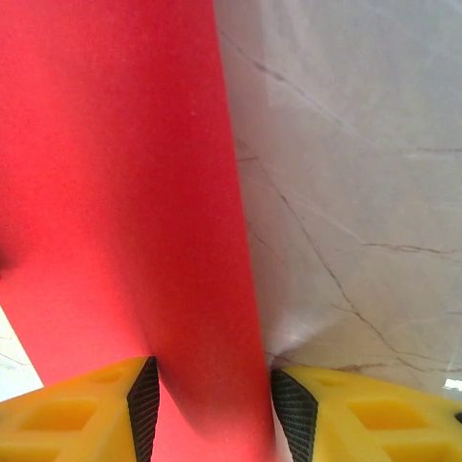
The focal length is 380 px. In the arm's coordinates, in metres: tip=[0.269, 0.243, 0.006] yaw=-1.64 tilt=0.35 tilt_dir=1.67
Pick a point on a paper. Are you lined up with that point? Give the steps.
Paper: at (97, 173)
Spot straight below the gripper: (222, 375)
Offset right in the image ≈ -0.026 m
Offset up in the image ≈ 0.049 m
Image right, in the arm's axes = (cos(yaw), sin(yaw)) = (cos(-1.64), sin(-1.64)) = (-0.069, -0.998)
Image up, in the arm's axes = (-sin(yaw), cos(yaw)) = (0.998, -0.069)
Move = offset right × image right + offset up × image up = -0.026 × (-0.069, -0.998) + 0.049 × (0.998, -0.069) = (0.051, 0.023) m
Target = tip + move = (0.269, 0.243) + (0.051, 0.023) = (0.320, 0.266) m
Distance to move = √(0.051² + 0.023²) = 0.056 m
Lined up (within 0.02 m)? 0.056 ≥ 0.02, so no
